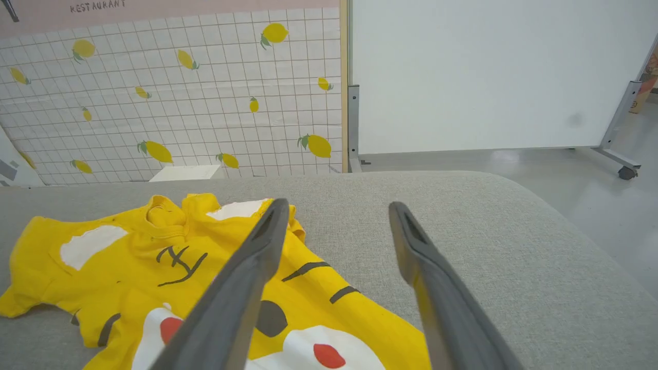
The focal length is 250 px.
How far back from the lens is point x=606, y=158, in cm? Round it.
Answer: Somewhere near 108 cm.
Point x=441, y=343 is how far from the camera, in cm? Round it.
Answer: Depth: 6 cm.
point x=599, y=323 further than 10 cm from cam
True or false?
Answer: true
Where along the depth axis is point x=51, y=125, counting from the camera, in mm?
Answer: Approximately 848 mm.
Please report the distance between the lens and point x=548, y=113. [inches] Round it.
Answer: Looks like 40 in.
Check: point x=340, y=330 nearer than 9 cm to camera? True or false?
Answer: false
